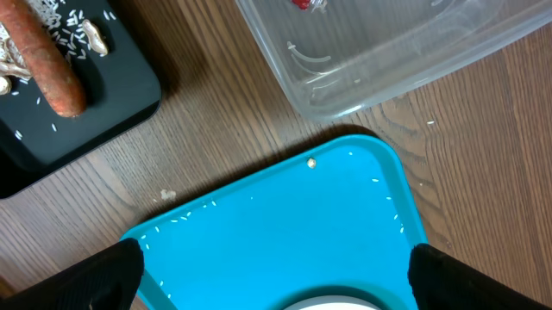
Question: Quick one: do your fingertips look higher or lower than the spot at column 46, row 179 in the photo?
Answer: lower

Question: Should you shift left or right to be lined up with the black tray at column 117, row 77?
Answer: left

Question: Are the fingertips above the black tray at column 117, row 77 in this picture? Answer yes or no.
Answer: no

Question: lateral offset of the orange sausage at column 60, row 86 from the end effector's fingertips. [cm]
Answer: 17.0cm to the left

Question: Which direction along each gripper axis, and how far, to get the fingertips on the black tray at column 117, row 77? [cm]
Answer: 13.7cm to the left / 2.7cm up / 17.3cm forward

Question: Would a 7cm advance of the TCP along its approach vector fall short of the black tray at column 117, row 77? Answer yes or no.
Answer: yes

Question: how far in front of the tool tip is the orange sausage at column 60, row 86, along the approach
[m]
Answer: 0.148m

